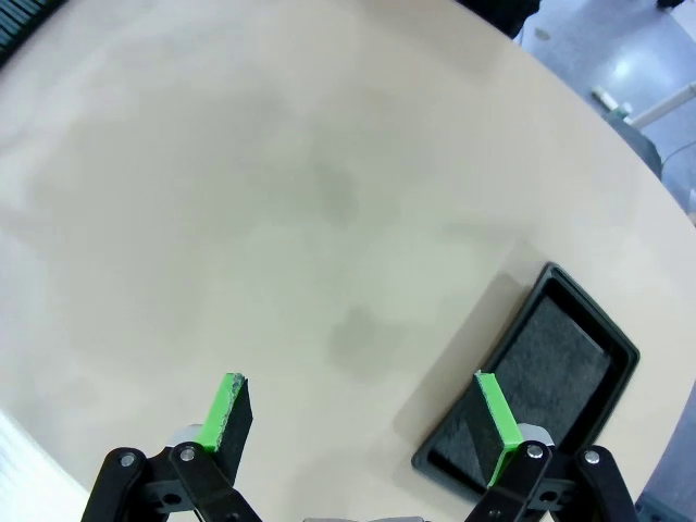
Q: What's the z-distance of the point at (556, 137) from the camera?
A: Depth: 32.2 cm.
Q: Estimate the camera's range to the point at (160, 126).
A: About 28.6 cm from the camera.
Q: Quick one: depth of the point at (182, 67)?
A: It's roughly 29.4 cm from the lens.
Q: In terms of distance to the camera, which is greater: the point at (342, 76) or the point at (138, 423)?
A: My answer is the point at (342, 76).
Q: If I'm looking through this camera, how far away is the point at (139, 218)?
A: 27.6 cm or so.
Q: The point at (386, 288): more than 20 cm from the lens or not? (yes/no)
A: Yes.
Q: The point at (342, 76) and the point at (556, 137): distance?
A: The distance is about 20.7 cm.
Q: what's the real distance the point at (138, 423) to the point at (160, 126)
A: Just about 24.1 cm.
